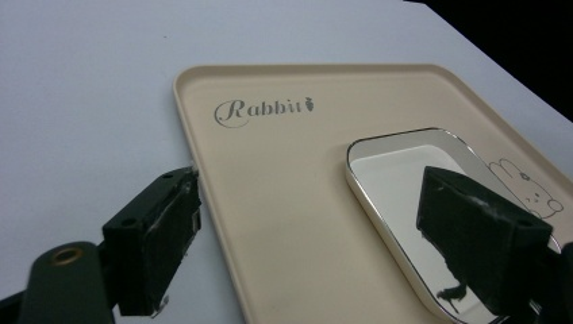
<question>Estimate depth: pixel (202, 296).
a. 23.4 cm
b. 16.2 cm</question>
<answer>b</answer>
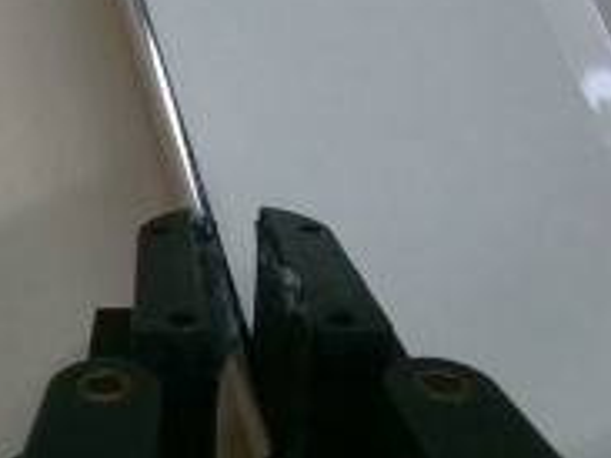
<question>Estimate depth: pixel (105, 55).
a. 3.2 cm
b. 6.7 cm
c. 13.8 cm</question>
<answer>c</answer>
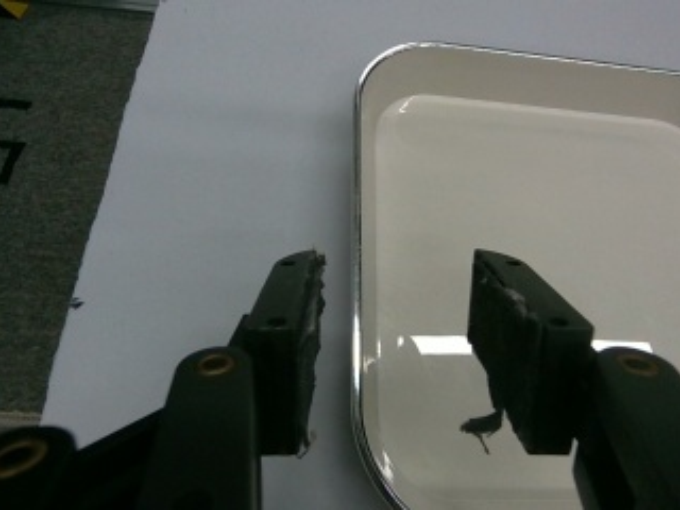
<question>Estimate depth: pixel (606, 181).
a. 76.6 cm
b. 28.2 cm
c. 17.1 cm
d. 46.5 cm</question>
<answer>c</answer>
